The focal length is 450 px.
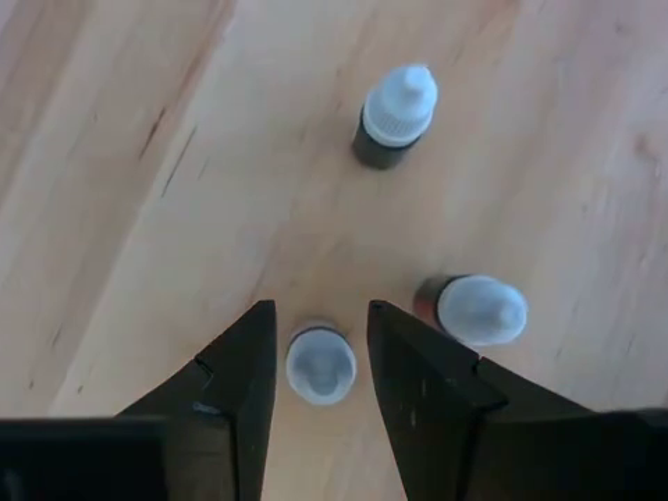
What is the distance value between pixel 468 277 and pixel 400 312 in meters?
0.03

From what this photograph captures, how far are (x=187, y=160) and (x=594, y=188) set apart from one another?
0.13 metres

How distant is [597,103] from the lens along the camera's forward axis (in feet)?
0.52

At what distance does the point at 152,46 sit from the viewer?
14.7 cm

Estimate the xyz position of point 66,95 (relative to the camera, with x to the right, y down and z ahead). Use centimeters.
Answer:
(-9.0, -5.2, 14.4)

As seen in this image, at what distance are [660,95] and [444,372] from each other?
0.14 meters

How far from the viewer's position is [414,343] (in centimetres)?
8.6

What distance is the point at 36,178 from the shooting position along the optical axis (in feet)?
0.46

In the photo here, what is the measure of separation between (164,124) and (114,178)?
2.4 centimetres

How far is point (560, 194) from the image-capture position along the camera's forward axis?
0.505 feet

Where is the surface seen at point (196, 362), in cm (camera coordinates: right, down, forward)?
(-2.3, 1.8, 7.3)

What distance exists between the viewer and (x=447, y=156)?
15.2cm

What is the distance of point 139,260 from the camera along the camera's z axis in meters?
0.14

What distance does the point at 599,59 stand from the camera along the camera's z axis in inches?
6.23

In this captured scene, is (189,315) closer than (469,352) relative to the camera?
No

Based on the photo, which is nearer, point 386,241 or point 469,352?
point 469,352

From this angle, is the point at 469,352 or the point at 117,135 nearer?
the point at 469,352

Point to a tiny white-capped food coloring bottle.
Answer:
(320, 365)
